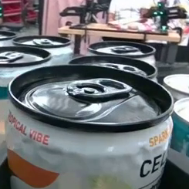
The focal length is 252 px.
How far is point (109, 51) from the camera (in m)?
0.201
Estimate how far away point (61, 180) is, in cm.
7.2
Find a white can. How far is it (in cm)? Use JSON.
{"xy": [85, 151], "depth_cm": 6.8}
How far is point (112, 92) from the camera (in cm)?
8.4
